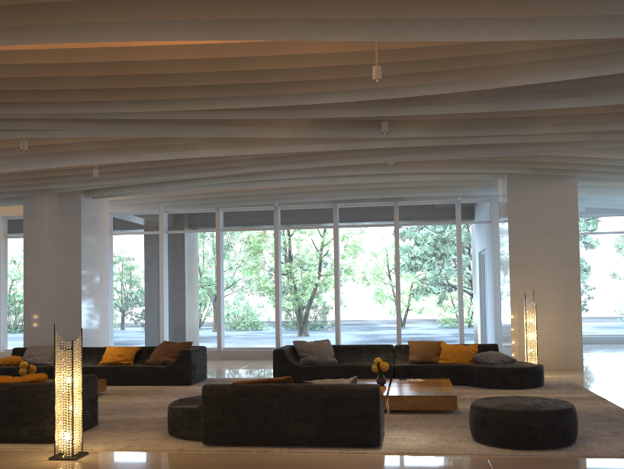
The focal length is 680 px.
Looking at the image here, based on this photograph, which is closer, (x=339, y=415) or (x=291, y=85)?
(x=339, y=415)

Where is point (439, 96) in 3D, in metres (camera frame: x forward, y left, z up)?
(7.93, -1.48, 1.59)

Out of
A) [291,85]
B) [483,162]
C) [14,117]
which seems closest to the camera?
[291,85]

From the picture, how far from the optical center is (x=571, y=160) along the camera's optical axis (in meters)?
11.9

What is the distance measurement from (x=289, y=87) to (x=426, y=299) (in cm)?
882

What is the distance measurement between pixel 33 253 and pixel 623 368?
1161 centimetres

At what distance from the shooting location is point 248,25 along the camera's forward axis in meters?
5.66

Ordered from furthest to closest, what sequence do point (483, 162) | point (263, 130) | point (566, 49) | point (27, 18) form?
point (483, 162) > point (263, 130) > point (566, 49) > point (27, 18)

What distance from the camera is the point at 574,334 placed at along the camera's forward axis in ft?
39.7

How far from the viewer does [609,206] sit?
671 inches

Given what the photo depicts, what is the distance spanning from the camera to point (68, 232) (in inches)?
540

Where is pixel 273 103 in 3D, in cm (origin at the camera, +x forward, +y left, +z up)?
(756, 42, 144)

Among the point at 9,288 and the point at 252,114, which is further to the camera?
the point at 9,288

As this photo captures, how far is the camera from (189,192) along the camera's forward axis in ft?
50.0

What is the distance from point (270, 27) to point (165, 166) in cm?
639

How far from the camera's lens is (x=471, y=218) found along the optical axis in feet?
49.8

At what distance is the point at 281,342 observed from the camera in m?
15.5

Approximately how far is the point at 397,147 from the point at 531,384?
3912 millimetres

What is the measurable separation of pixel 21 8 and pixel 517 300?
960cm

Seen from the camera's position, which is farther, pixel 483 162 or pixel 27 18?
pixel 483 162

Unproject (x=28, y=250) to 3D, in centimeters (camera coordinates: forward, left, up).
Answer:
(1380, 575, -32)

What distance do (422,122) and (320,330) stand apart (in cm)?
757

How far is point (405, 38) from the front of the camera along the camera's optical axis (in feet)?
18.8
